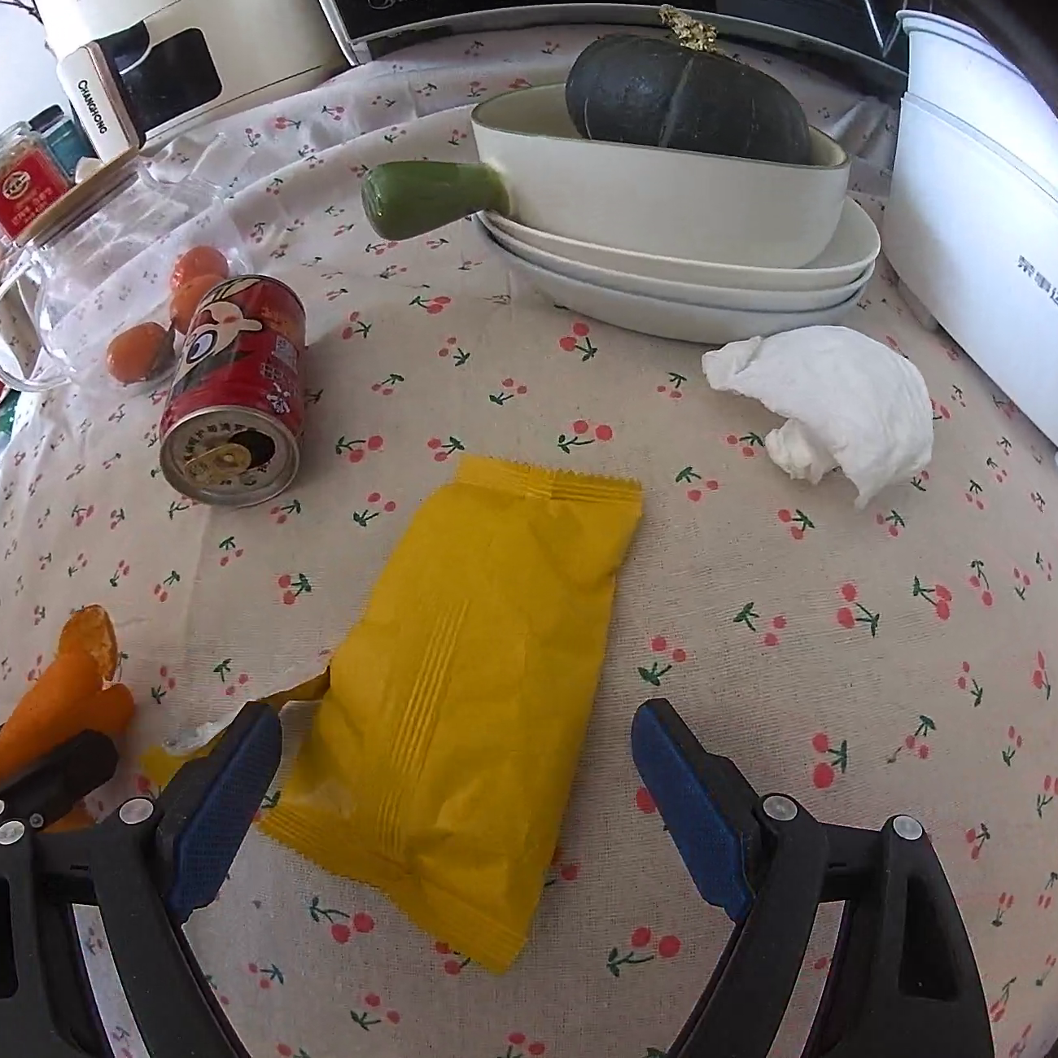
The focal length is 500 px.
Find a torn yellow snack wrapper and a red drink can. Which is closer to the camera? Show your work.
Torn yellow snack wrapper: pixel (480, 652), depth ≈ 10.8 cm
Red drink can: pixel (236, 383), depth ≈ 13.6 cm
Comparison: 10.8 < 13.6
Closer: torn yellow snack wrapper
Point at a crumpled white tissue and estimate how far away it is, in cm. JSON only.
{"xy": [830, 408], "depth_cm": 10.2}
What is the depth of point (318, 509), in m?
0.161
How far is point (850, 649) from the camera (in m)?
0.102
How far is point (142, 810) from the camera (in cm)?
6.7
